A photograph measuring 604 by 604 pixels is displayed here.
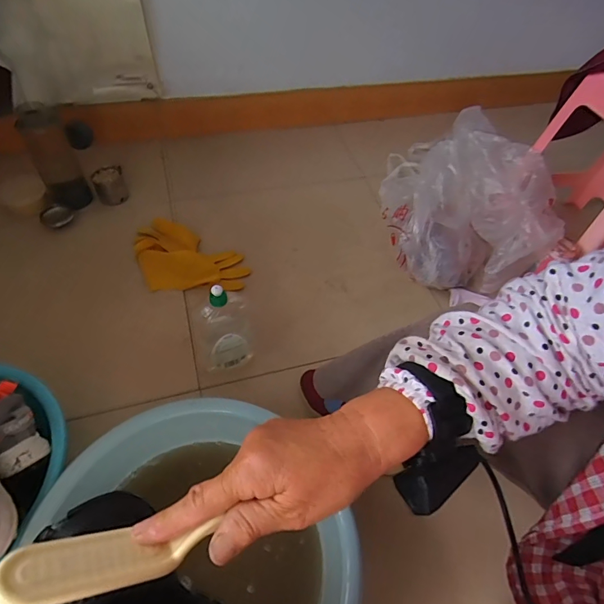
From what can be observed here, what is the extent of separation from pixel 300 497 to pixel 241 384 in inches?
25.00

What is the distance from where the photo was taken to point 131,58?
1.276 m

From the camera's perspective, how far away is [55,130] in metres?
1.120

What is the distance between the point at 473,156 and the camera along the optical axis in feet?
3.512

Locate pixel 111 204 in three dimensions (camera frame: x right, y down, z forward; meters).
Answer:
(-0.574, -0.291, 1.221)

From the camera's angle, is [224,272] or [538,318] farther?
[224,272]

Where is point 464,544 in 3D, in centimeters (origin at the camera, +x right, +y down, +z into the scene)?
(28.2, 42.2, 70.5)

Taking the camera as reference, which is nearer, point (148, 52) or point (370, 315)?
point (370, 315)

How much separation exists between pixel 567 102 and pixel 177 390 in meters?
1.024

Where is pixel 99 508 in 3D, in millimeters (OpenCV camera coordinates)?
(-150, 153, 302)

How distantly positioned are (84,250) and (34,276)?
0.491 feet

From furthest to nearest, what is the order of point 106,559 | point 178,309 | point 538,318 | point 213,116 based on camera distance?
point 213,116
point 178,309
point 538,318
point 106,559

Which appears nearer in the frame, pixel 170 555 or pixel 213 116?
pixel 170 555

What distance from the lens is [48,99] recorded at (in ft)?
4.440

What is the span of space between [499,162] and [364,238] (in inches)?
15.23

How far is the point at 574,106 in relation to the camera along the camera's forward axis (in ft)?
2.812

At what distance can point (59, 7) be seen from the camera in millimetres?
1127

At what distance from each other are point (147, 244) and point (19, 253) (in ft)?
1.179

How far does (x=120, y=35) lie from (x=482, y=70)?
1.205 metres

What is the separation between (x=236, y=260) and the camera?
3.512ft

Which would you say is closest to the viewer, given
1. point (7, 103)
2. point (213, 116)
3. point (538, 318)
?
point (538, 318)

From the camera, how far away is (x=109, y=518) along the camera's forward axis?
0.990 ft

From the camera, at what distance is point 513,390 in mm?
301
